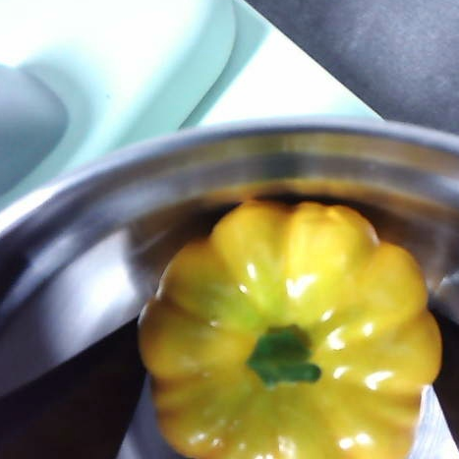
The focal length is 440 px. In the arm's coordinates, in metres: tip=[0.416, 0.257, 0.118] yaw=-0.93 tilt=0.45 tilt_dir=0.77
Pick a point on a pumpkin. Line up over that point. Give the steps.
Pumpkin: at (290, 331)
Going straight down, the gripper lands at: (289, 328)
Error right in the image ≈ 0.001 m
Error up in the image ≈ 0.001 m
Image right, in the arm's axes = (cos(yaw), sin(yaw)) = (cos(-0.93), sin(-0.93)) = (0.598, -0.802)
Image up, in the arm's axes = (-sin(yaw), cos(yaw)) = (0.802, 0.598)
Move = error right · image right + error up · image up = 0.001 · (0.598, -0.802) + 0.001 · (0.802, 0.598) = (0.001, 0.000) m
New position = tip + move = (0.416, 0.257) + (0.001, 0.000) = (0.417, 0.257) m
Distance to move = √(0.001² + 0.000²) = 0.001 m
Lined up to begin with (within 0.02 m)? 0.001 < 0.02, so yes
